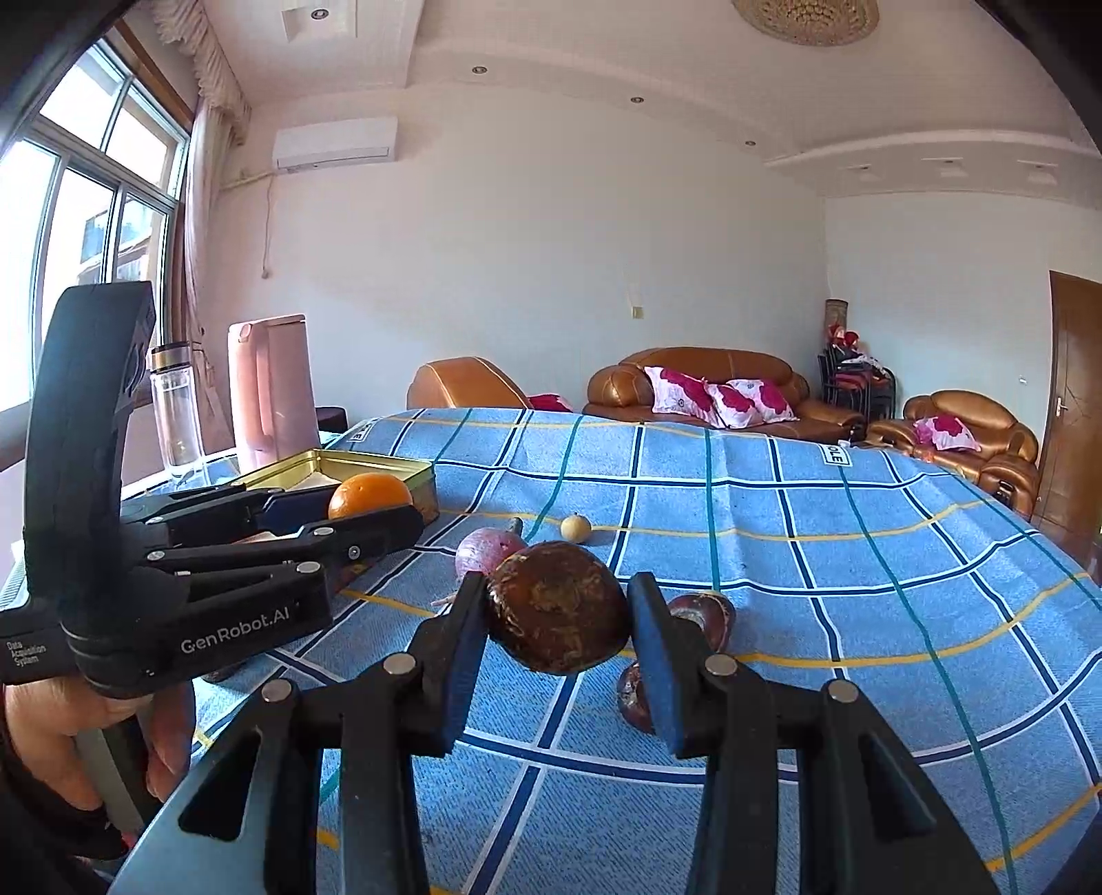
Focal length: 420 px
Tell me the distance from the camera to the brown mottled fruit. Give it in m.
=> Approx. 0.105 m.
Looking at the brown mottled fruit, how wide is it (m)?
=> Approx. 0.036 m.
